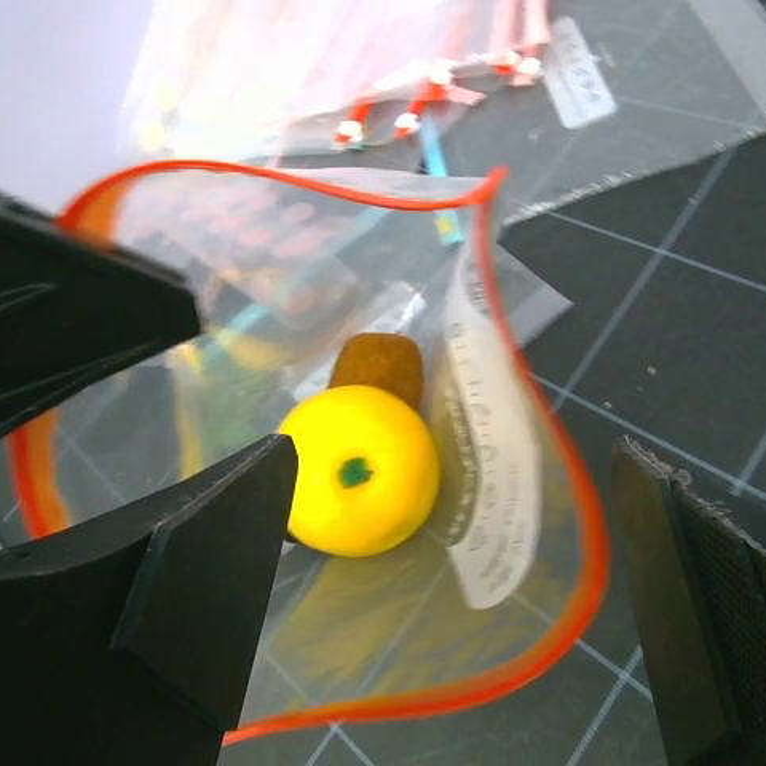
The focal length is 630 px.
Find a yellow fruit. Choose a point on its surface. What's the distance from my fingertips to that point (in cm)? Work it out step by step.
Where the fingertips would meet: pixel (448, 457), depth ~ 14.9 cm
Yellow fruit: pixel (367, 485), depth ~ 28.8 cm
Ahead = object depth - fingertip depth = 28.8 - 14.9 = 13.9 cm
Right of the fingertips ~ -4.0 cm
Down from the fingertips ~ 3.0 cm
Total distance = sqrt(ahead**2 + right**2 + down**2) = sqrt(13.9**2 + (-4.0)**2 + 3.0**2) = 14.8 cm
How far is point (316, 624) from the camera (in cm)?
34.5
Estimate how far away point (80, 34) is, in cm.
50.9
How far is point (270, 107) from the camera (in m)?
0.536
